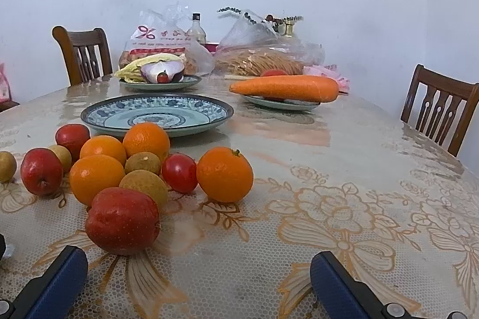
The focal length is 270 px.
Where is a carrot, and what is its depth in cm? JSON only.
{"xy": [305, 88], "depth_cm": 39.0}
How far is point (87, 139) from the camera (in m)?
0.212
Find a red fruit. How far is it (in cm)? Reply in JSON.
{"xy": [121, 224], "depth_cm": 10.6}
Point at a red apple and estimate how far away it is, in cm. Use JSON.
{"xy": [73, 135], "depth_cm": 20.3}
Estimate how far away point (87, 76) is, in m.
0.939
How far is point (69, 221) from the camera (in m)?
0.142
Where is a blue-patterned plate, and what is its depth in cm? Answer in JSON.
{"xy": [182, 115], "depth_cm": 32.5}
